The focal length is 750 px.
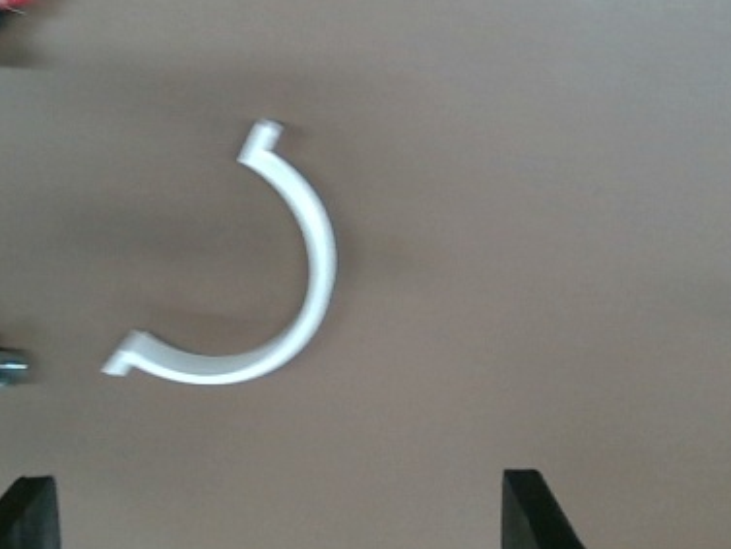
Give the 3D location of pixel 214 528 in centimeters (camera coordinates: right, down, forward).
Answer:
(-10.8, 18.0, 54.7)

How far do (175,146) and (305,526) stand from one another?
11.01 inches

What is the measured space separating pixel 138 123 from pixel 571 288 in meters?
0.29

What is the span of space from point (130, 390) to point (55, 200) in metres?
0.14

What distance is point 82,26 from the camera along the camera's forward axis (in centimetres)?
43.4

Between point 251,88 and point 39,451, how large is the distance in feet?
0.99

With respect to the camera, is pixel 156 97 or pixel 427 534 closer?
pixel 156 97

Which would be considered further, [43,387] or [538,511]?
[43,387]

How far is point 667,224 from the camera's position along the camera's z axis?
1.504 feet

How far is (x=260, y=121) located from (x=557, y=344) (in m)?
0.23

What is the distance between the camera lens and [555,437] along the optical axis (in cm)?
50.9

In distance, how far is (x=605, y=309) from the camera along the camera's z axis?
1.570 ft

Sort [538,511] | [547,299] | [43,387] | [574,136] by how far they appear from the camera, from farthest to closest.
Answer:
[43,387], [547,299], [574,136], [538,511]

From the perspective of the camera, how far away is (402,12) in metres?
0.42

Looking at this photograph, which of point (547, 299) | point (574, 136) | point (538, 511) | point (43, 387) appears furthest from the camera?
point (43, 387)

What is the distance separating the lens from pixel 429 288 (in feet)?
1.57

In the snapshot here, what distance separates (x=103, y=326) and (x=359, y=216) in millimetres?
188

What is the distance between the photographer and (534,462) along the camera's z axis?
1.695 feet

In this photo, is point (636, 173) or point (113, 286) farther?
point (113, 286)

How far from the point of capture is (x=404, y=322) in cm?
48.8

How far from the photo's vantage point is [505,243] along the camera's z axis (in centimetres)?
46.8

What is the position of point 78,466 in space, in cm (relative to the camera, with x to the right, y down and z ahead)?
(-20.4, 13.5, 53.6)

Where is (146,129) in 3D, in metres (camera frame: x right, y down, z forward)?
(-0.136, -0.090, 0.453)
